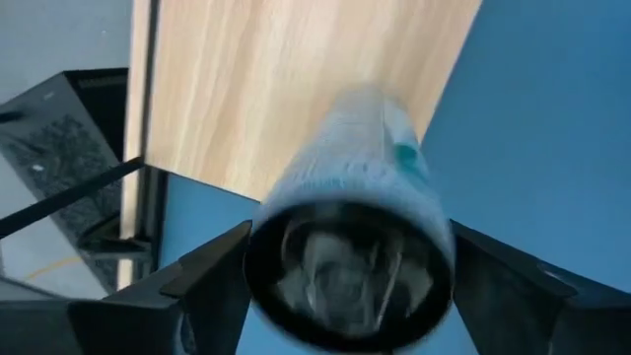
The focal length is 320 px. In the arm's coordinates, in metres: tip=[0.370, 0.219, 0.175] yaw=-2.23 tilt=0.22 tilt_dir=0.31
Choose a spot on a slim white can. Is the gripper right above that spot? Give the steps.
Slim white can: at (350, 248)
Where the gripper would land: (348, 236)
Offset right in the picture ≈ 0.002 m
Offset up in the picture ≈ 0.000 m
Picture right, in the arm's axes = (cos(yaw), sin(yaw)) = (cos(-2.23), sin(-2.23)) = (-0.612, -0.790)
Picture up, in the arm's axes = (-sin(yaw), cos(yaw)) = (0.790, -0.612)
Move = offset right × picture right + offset up × picture up = 0.002 × (-0.612, -0.790) + 0.000 × (0.790, -0.612) = (-0.001, -0.002) m
New position = tip + move = (0.370, 0.219) + (-0.001, -0.002) = (0.369, 0.217) m
Length of the move = √((-0.001)² + (-0.002)²) = 0.002 m
Lined up (within 0.02 m)? 0.002 < 0.02, so yes
